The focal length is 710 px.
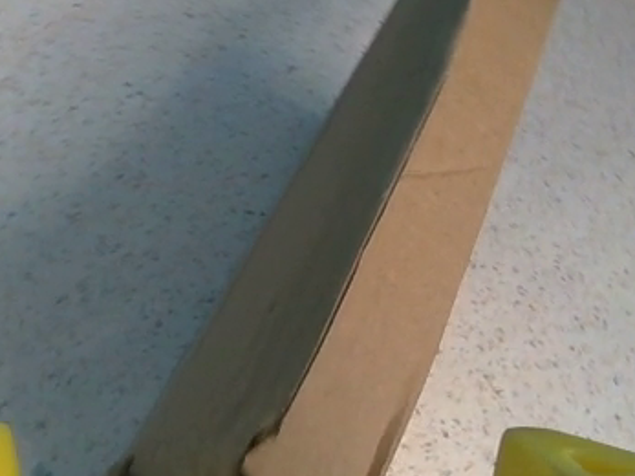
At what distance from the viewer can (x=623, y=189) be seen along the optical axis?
0.502 meters

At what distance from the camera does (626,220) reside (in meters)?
0.485

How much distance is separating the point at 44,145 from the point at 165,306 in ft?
0.360

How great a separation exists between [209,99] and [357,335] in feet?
0.913

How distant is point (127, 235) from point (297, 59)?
18.0cm

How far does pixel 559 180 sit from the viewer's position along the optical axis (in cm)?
48.4

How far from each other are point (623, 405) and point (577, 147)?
188 mm

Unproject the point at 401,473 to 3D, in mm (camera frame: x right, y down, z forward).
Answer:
(38, 107, 336)

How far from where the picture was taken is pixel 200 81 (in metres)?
0.422

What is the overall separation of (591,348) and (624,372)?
0.021 meters

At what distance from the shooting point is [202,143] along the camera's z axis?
0.397 metres

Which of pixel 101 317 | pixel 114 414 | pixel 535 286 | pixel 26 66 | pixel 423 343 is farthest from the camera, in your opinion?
pixel 535 286

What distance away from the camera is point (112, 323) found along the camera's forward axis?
323mm

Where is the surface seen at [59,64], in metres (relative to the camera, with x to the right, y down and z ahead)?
(-0.148, -0.099, 0.392)

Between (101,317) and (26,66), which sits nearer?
(101,317)

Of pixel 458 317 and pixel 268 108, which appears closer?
pixel 458 317

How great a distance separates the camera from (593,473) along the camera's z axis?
3.18 inches

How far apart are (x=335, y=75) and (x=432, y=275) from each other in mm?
299

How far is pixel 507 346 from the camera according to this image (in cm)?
39.5

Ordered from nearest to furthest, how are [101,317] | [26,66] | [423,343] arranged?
1. [423,343]
2. [101,317]
3. [26,66]

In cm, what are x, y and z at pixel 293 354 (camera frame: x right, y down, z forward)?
(-0.5, 2.3, 14.5)

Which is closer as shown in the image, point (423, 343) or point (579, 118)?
point (423, 343)

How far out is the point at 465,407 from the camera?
366mm
